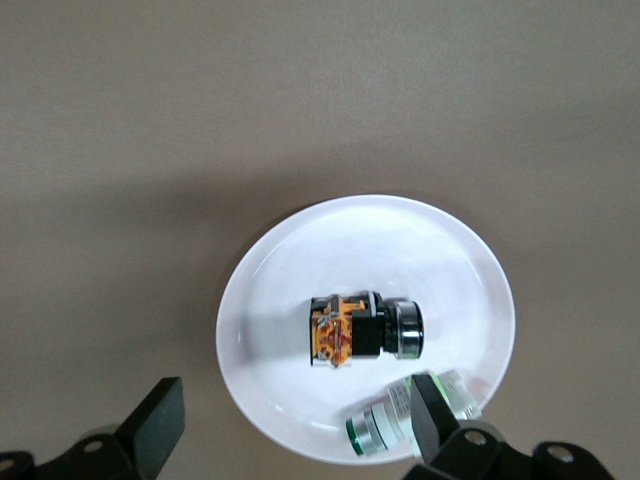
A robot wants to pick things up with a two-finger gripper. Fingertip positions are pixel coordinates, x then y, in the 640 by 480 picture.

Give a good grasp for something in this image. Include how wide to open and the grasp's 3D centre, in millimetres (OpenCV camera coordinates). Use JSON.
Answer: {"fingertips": [[361, 364], [367, 272]], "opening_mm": 63, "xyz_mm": [26, 49, 242]}

